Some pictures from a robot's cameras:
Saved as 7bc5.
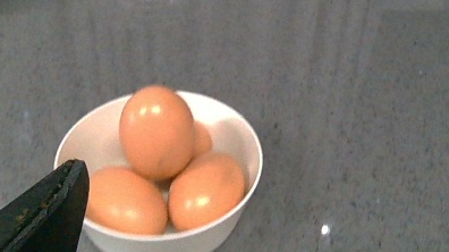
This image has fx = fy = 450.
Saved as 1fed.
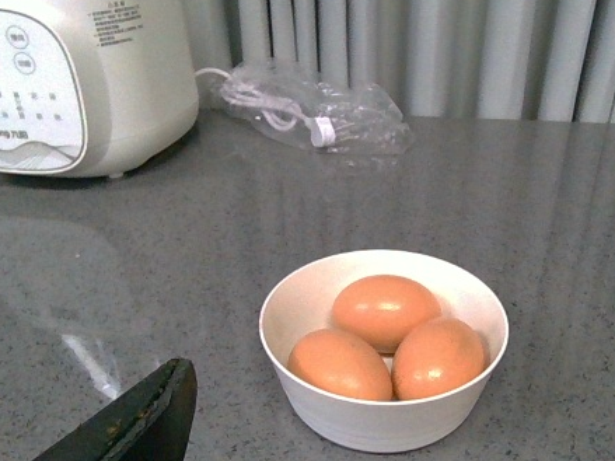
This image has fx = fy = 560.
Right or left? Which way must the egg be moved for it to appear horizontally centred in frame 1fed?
left
